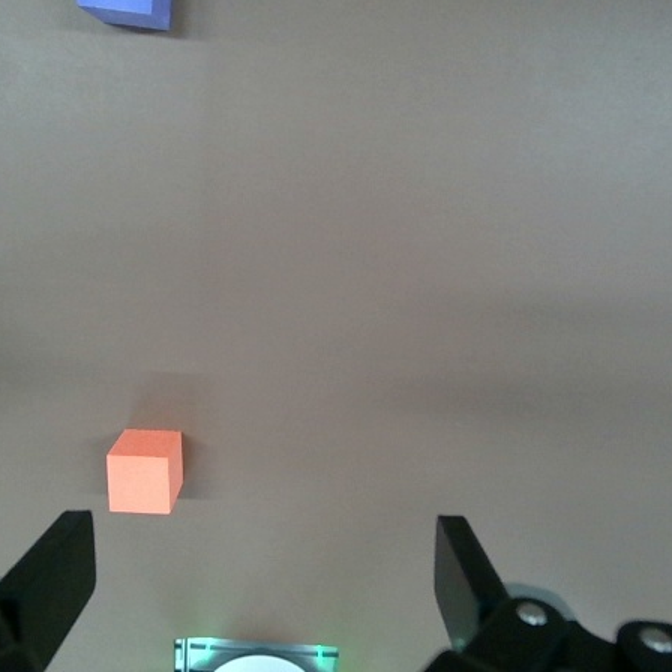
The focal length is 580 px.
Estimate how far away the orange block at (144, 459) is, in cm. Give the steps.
Real span ≈ 8.0 cm
Edges: (144, 431), (144, 512)
Apparent span = 512 − 431 = 81 px
Depth = focal length × real span ÷ apparent span = 580 × 8.0 ÷ 81 = 57.3 cm
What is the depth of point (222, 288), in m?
0.572
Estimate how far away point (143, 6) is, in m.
0.453
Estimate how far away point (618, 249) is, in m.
0.560
